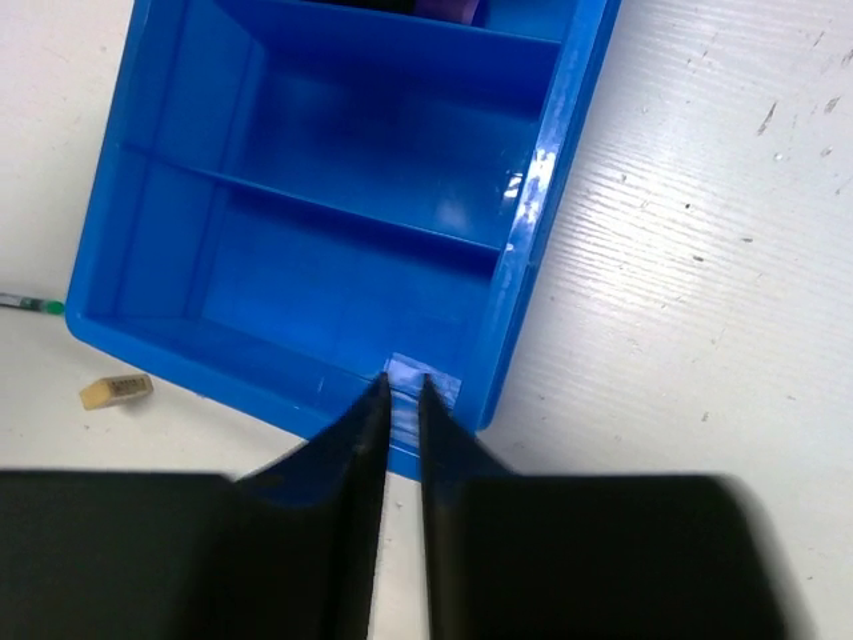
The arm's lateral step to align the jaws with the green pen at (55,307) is 10 inches left.
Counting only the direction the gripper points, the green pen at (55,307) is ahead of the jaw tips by 6 inches.
